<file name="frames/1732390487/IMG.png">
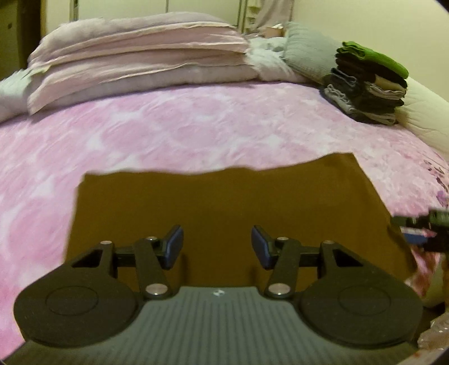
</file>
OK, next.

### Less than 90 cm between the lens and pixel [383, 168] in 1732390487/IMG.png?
yes

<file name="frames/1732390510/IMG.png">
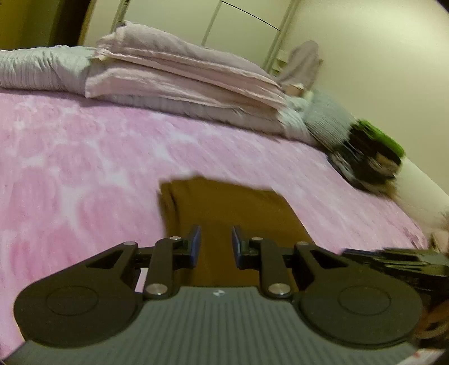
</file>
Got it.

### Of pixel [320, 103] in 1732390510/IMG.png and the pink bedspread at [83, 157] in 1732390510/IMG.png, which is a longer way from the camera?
pixel [320, 103] in 1732390510/IMG.png

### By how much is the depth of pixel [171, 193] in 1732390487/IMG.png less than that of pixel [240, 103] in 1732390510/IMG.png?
49.5 cm

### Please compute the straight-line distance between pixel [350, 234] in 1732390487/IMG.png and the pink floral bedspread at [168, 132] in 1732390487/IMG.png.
approx. 36.6 cm

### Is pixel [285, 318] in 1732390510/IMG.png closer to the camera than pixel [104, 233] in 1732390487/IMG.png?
yes

